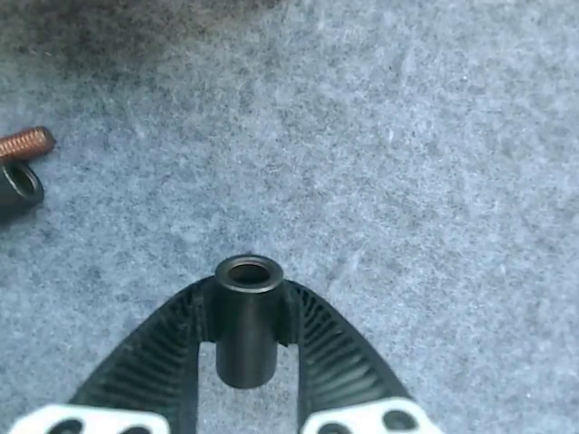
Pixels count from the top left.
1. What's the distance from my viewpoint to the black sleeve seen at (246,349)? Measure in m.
about 0.116 metres
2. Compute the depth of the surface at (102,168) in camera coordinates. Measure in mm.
about 154 millimetres
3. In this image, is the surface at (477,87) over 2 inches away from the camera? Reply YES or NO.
YES
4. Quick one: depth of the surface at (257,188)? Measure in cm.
about 15.2 centimetres
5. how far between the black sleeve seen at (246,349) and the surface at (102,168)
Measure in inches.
about 3.5 inches
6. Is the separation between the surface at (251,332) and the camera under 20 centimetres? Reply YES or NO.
YES
